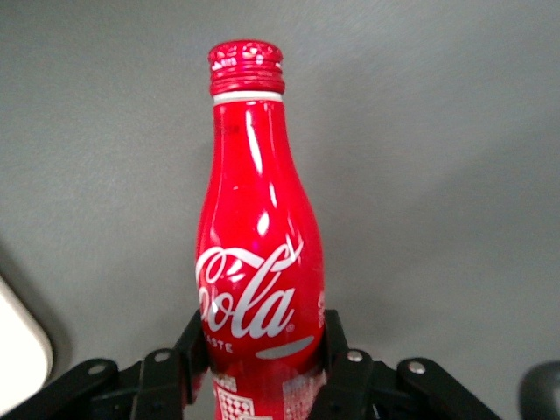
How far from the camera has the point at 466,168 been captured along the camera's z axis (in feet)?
0.705

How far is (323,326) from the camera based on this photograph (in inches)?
5.24

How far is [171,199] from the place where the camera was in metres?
0.216

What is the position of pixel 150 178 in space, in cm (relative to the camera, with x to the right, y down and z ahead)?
(-8.5, -2.0, 21.4)

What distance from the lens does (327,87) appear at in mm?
205

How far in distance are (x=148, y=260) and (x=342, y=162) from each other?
0.143m

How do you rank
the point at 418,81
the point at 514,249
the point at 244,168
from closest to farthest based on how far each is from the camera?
the point at 244,168 < the point at 418,81 < the point at 514,249

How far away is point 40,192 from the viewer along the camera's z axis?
0.705 ft

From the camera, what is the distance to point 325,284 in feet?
0.750

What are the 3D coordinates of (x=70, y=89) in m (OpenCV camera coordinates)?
(-0.130, -0.074, 0.204)

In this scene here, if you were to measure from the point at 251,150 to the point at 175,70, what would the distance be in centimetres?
12.3

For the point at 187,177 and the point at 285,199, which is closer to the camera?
the point at 285,199

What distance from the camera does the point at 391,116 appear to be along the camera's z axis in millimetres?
209

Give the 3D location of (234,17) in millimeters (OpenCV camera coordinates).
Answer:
(-29, -114, 197)

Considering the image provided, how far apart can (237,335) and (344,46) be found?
17.3 cm

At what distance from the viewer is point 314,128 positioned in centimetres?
20.9

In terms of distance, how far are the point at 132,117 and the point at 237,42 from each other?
123 millimetres

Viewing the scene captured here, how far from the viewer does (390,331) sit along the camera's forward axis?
236mm

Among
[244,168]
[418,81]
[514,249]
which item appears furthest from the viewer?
[514,249]

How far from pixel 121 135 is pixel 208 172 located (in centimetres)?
5.9

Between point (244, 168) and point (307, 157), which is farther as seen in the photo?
point (307, 157)
